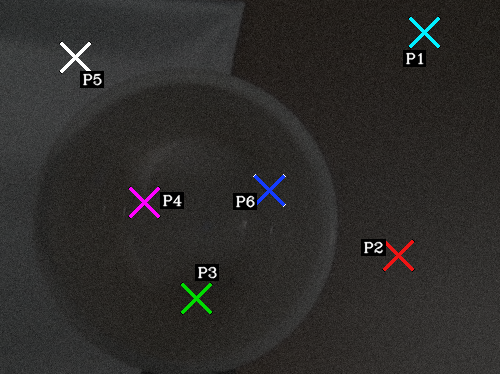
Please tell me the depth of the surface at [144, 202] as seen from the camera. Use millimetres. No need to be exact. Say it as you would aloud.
Two hundred two millimetres.

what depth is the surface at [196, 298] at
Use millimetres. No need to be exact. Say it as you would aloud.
Two hundred three millimetres.

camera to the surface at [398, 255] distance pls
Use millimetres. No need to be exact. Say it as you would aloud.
Two hundred eighty-four millimetres.

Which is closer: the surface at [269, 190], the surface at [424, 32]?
The surface at [269, 190].

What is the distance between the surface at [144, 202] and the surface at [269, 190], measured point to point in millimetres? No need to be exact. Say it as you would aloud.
Sixty millimetres.

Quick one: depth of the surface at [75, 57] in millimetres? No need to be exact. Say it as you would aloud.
Two hundred seventy-two millimetres.

